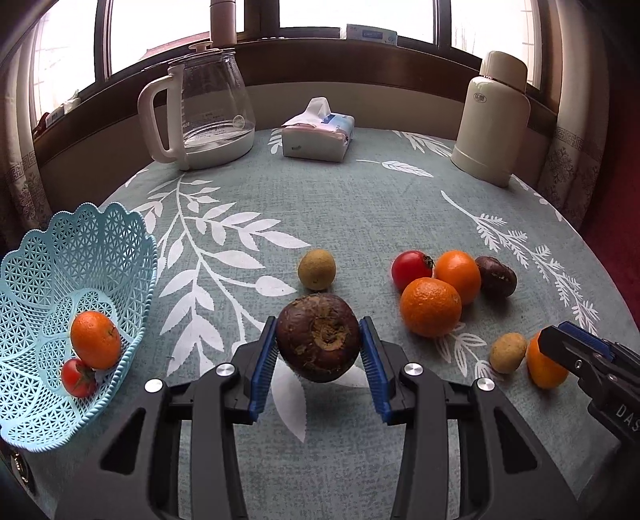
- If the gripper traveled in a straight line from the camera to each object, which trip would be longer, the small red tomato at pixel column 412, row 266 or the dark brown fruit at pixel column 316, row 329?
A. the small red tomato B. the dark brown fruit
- A. the small red tomato
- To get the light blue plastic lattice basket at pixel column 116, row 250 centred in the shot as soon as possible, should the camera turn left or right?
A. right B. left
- B. left
